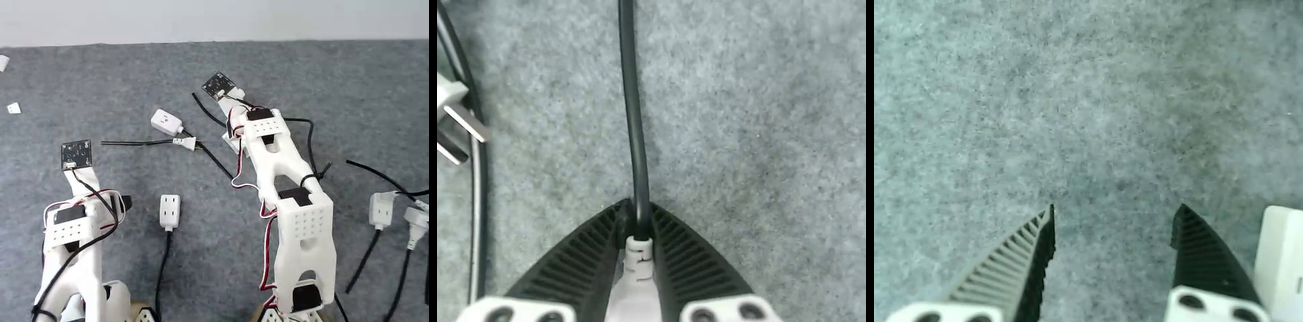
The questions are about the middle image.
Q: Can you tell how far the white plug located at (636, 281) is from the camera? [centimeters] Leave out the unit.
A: 11.7
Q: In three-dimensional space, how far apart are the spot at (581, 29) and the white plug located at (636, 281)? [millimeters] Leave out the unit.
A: 98
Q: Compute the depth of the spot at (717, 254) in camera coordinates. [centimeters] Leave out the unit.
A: 9.6
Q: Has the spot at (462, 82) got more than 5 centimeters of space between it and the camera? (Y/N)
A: Y
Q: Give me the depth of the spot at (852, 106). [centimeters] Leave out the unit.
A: 14.1
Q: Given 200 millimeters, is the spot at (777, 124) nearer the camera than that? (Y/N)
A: Y
